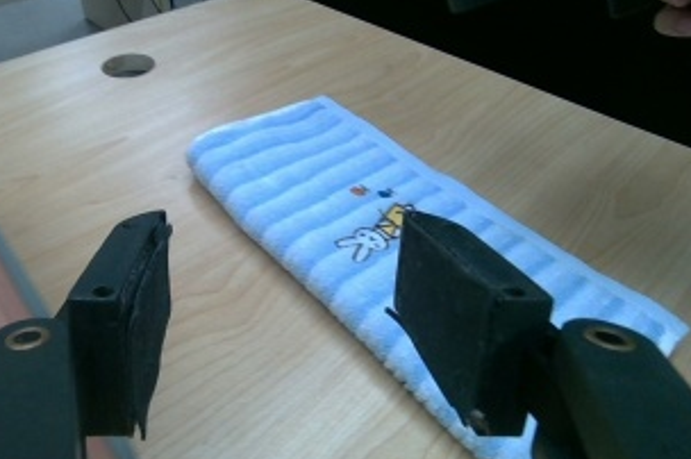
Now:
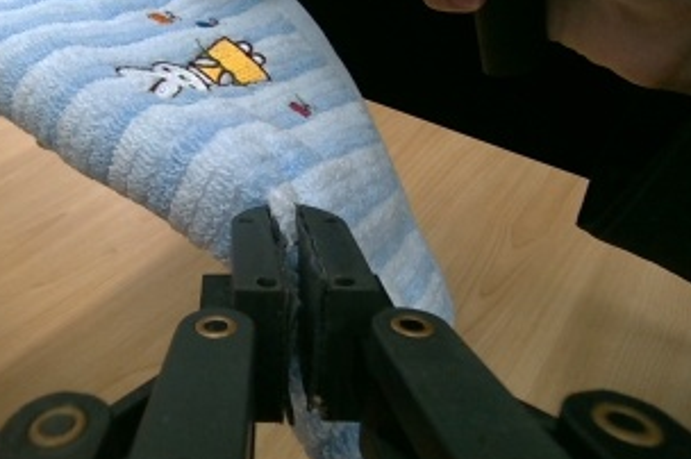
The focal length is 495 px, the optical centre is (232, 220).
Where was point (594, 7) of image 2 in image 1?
out of view
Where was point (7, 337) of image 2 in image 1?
[59, 248]
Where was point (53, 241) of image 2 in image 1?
[112, 163]
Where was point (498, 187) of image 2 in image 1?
[601, 155]
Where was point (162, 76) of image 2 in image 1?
moved
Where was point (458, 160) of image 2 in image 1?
[554, 123]
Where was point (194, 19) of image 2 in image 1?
moved
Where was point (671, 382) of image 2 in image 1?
out of view
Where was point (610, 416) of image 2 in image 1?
on the gripper
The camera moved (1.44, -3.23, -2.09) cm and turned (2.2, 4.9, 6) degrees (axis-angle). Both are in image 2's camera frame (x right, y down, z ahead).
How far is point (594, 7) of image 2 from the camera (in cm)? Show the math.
Same point in image 1: out of view, so can't triangulate
Depth by eye ~ 17.3 cm
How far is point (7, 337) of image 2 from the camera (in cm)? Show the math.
Same point in image 1: (59, 248)
Lens distortion: small
Without the rotation = (59, 248) rotated by (-2.2, -4.9, -6) degrees = (14, 289)
Disparity in y = 289 - 337 = -48 px
Pixels from centre = 289 - 220 = 69 px
Depth = (focal length * move down - pixels from centre * move ahead) / disparity = (495 * (-3.23) - 69 * (-2.09)) / (-48) = (-1598.85 - (-144.21)) / (-48) = -1454.64 / (-48) = 30.3 cm
